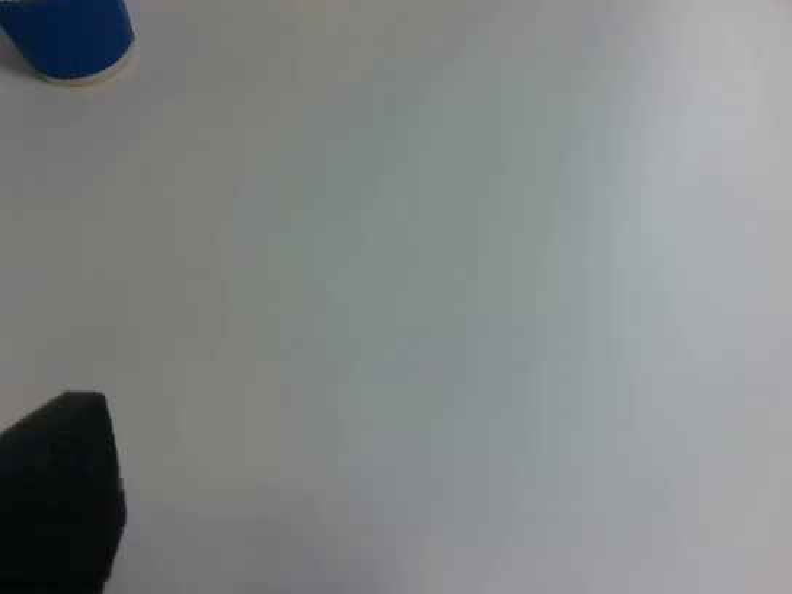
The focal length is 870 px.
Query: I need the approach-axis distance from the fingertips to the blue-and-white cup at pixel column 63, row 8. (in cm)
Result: 34.5 centimeters ahead.
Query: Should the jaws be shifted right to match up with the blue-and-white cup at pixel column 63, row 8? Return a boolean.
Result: false
